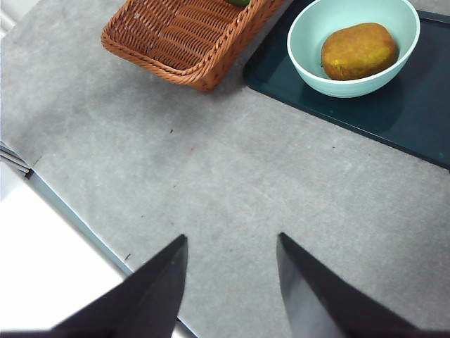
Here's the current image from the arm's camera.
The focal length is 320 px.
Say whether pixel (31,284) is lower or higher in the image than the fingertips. Lower.
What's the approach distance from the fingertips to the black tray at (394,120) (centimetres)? 20.6 centimetres.
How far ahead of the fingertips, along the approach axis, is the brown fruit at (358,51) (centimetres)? 22.3 centimetres.
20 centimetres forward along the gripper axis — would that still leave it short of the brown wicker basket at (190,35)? Yes.
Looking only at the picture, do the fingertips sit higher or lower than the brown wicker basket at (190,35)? Lower.
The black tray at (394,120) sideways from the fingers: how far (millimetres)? Right 161 millimetres.
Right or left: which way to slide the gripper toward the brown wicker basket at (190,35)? Left.
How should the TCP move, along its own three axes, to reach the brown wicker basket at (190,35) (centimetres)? Left 5.8 centimetres, then up 8.4 centimetres, then forward 38.6 centimetres.
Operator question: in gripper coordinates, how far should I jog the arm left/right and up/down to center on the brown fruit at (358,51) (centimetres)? Right 12.3 centimetres, then up 6.6 centimetres.
